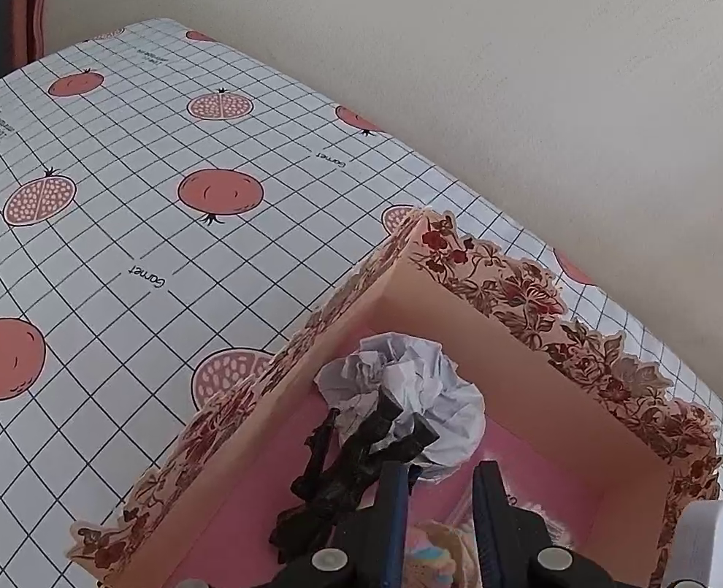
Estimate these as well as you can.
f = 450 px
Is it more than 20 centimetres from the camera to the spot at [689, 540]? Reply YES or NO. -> NO
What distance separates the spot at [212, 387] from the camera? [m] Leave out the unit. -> 0.26
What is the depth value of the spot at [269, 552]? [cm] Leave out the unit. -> 20
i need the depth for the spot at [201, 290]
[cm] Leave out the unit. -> 30
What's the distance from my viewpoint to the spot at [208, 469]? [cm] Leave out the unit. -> 17
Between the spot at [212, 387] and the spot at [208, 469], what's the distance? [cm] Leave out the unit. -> 10
